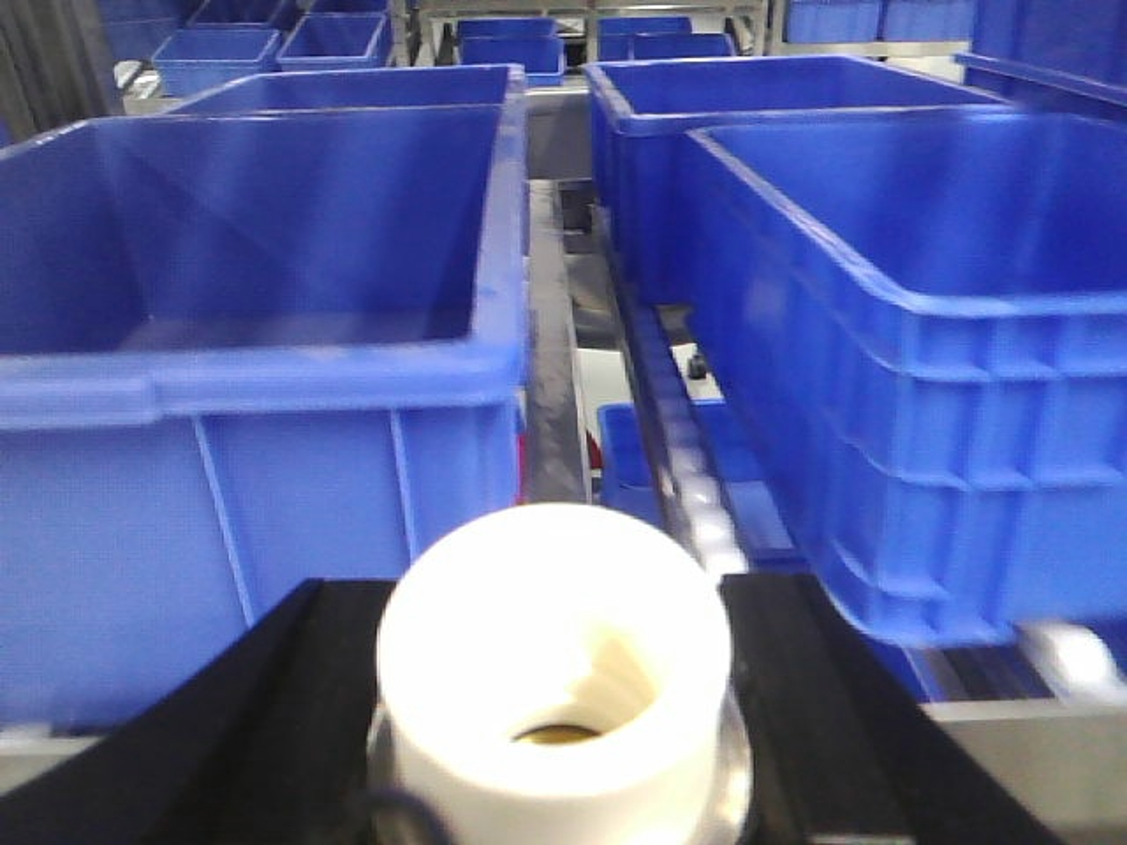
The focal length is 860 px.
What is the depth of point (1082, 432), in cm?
33.9
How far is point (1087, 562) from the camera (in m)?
0.368
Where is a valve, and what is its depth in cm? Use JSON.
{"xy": [550, 678], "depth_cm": 10.2}
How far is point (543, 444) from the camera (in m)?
0.537
